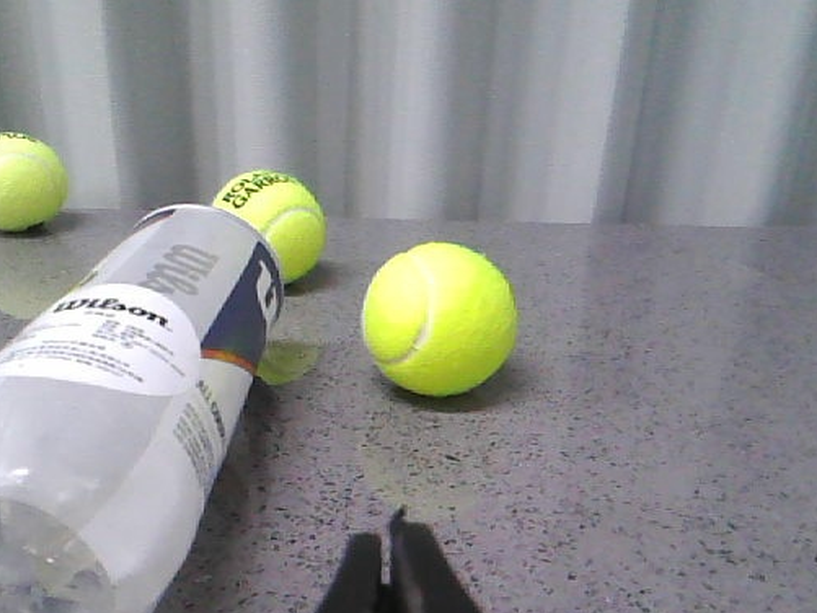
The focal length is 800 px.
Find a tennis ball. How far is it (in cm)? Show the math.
Location: (437, 321)
Edges: (362, 319), (516, 319)
Apparent size = 516 - 362 = 154 px
Actual size ≈ 6.5 cm
Distance = focal length × actual size / apparent size = 800 × 6.5 / 154 = 33.8 cm
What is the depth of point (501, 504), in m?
0.283
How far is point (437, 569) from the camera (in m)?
0.099
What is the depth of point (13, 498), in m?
0.176
